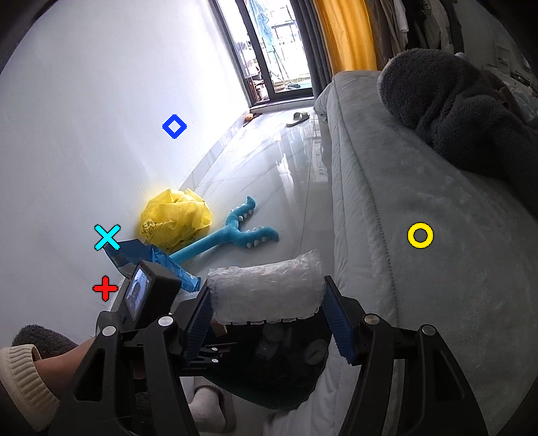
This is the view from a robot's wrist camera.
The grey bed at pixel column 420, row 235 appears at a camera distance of 15.2 cm.
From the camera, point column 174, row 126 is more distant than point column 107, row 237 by 35.3 cm.
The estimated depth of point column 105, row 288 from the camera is 63.1 cm.
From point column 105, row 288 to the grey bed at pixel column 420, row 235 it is 98.3 cm.
